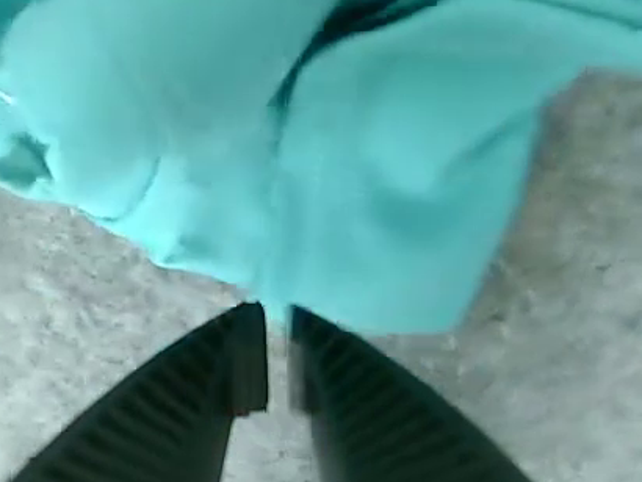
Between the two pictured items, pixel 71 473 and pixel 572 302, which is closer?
pixel 71 473

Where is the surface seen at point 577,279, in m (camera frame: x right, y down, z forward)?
(0.060, 0.009, 0.171)

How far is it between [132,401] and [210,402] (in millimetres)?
11

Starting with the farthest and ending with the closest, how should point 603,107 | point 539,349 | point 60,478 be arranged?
point 539,349, point 603,107, point 60,478

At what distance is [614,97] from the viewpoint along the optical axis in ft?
0.449

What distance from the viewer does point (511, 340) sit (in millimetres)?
187

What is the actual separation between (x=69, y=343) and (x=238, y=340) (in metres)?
0.084

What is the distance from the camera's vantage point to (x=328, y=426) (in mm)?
104

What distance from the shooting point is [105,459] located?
9.3 centimetres

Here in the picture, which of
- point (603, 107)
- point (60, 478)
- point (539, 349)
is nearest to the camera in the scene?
point (60, 478)

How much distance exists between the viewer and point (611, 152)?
14.5cm

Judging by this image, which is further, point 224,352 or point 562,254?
point 562,254

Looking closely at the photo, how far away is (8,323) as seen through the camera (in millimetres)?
180

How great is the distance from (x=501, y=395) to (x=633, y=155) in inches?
3.35

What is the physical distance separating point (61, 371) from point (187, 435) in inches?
4.29

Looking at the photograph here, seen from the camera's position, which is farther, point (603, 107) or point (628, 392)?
point (628, 392)

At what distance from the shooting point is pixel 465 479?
0.089 meters

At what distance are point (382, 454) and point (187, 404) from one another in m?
0.030

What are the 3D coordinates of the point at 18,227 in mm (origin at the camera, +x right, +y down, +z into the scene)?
(-67, -3, 157)

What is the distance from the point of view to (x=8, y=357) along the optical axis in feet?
0.624

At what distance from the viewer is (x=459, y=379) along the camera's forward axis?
199mm

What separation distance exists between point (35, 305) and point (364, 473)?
0.113 m

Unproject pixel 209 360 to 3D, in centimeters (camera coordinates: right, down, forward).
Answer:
(-1.8, 1.9, 11.6)
